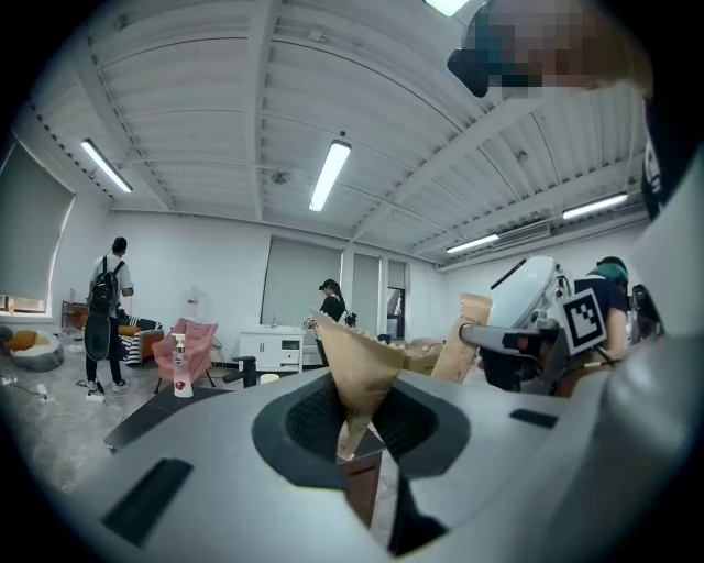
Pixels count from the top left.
What's the camera's distance to the point at x=508, y=262? Tell me briefly.
Answer: That's 3.1m.
What's the camera's distance to the point at x=209, y=310? Tell me briefly.
Answer: That's 2.4m.
What's the camera's distance to the point at x=361, y=268? Tell me briefly.
Answer: That's 3.9m.
What's the camera's distance to the point at x=219, y=359? Tell me briefly.
Answer: That's 2.3m.
What's the camera's distance to the point at x=484, y=219? Tell me briefly.
Answer: That's 2.5m.
What's the camera's distance to the point at x=413, y=143? Tell me briefly.
Answer: That's 1.4m.
